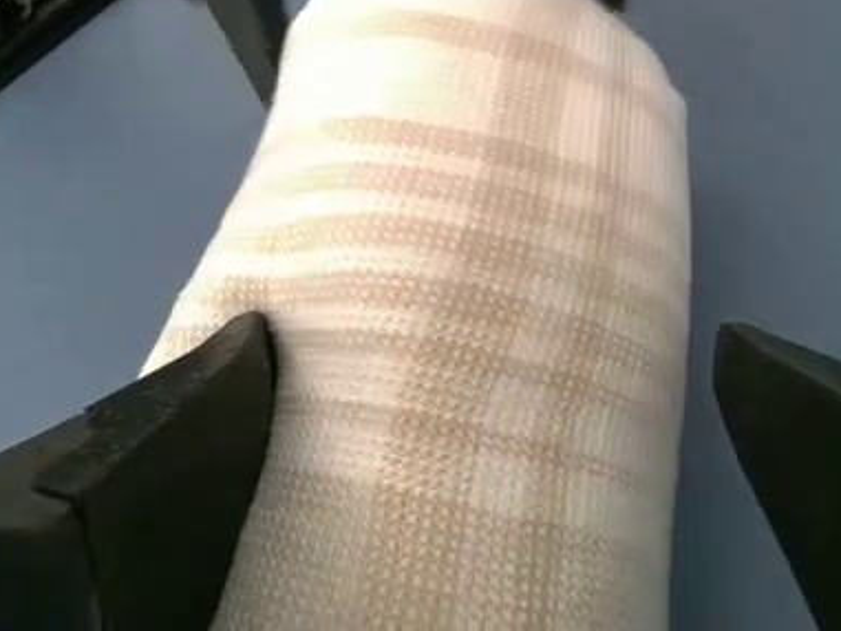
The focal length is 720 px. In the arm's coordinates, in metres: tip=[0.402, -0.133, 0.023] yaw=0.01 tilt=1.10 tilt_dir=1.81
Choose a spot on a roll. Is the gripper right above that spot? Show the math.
Roll: at (460, 257)
Spot straight below the gripper: (509, 366)
Offset right in the image ≈ 0.000 m
Offset up in the image ≈ 0.008 m
Image right, in the arm's axes = (cos(yaw), sin(yaw)) = (cos(0.01), sin(0.01)) = (1.000, 0.010)
Image up, in the arm's axes = (-sin(yaw), cos(yaw)) = (-0.010, 1.000)
Move = offset right × image right + offset up × image up = 0.000 × (1.000, 0.010) + 0.008 × (-0.010, 1.000) = (0.000, 0.008) m
Target = tip + move = (0.402, -0.133) + (0.000, 0.008) = (0.402, -0.125) m
Distance to move = √(0.000² + 0.008²) = 0.008 m
Lined up (within 0.02 m)? 0.008 < 0.02, so yes
